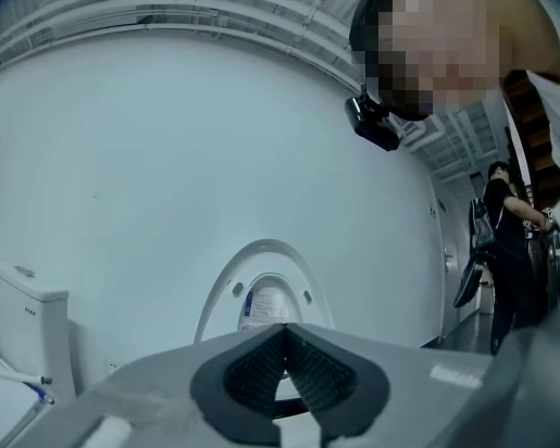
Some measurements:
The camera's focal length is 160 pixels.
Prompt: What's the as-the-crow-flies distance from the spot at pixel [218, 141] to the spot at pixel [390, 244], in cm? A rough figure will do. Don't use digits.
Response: One hundred sixteen centimetres

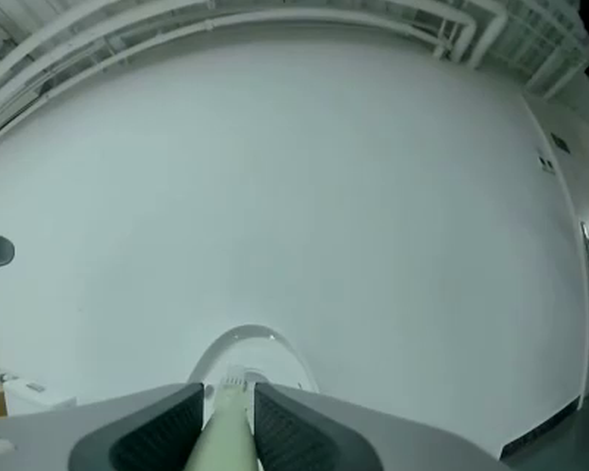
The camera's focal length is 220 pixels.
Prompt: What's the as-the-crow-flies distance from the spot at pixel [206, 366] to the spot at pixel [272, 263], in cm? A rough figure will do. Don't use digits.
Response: Thirty-eight centimetres

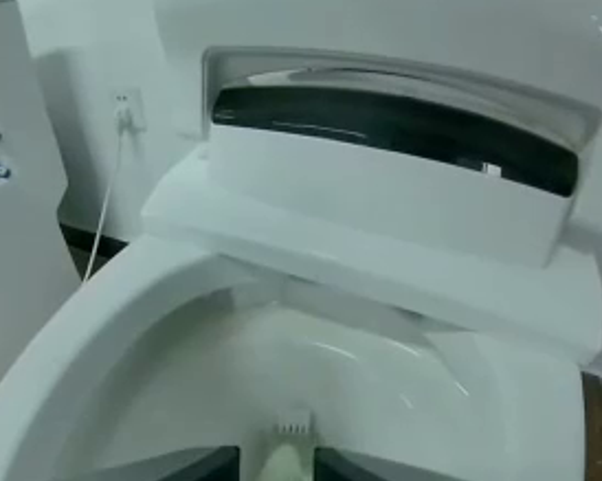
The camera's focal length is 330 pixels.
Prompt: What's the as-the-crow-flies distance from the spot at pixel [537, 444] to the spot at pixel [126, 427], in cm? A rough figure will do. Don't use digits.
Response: Thirty-two centimetres

